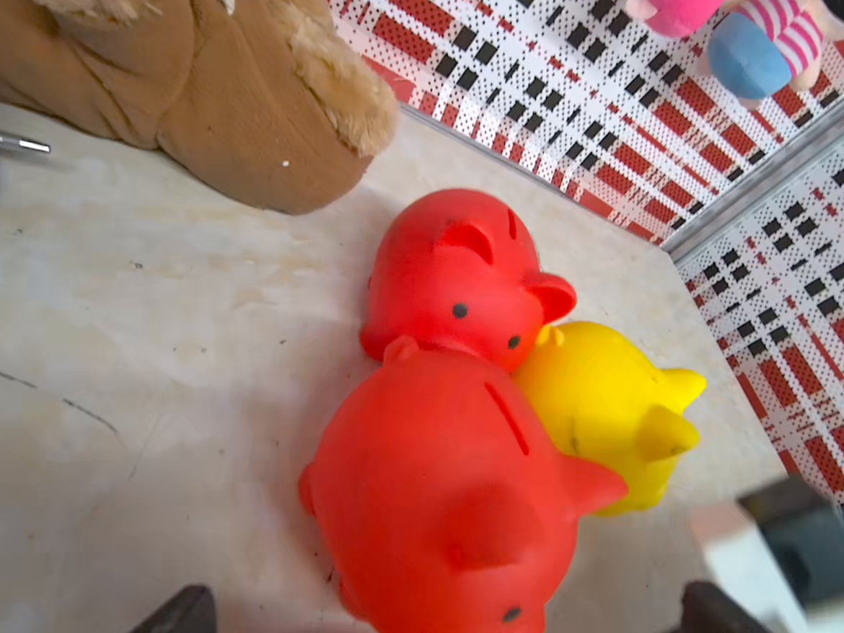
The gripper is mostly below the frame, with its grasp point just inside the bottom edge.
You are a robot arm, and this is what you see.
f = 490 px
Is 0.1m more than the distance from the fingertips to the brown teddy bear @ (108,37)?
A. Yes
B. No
B.
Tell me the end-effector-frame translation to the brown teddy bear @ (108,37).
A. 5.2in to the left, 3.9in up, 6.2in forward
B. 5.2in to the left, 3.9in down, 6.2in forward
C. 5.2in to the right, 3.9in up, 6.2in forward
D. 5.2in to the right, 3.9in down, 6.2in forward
A.
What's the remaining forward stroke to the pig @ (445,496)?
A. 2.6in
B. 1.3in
A.
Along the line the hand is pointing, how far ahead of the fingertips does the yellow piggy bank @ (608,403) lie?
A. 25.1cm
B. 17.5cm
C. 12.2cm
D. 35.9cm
B.
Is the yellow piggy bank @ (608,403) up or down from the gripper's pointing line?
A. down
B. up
A.
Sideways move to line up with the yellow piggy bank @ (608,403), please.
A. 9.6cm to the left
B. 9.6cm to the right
B.
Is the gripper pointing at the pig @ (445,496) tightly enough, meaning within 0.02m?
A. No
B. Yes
A.
